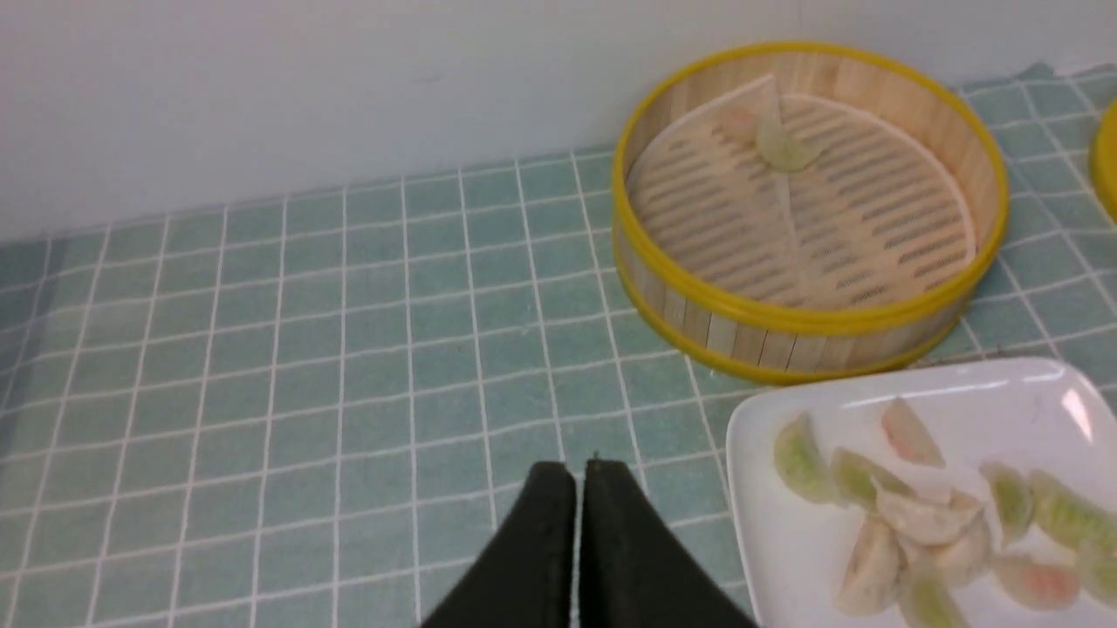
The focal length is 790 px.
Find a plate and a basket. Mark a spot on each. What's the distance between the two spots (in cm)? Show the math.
Plate: pixel (1014, 411), depth ≈ 49.1 cm
Basket: pixel (800, 273), depth ≈ 53.8 cm
Difference in the image plane ≈ 14.7 cm
Depth difference = 53.8 - 49.1 = 4.7 cm
Distance = √(difference in the image plane² + depth difference²) = √(14.7² + 4.7²) = 15.4 cm
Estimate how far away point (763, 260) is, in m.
0.547
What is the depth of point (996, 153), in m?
0.532
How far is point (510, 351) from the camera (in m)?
0.550
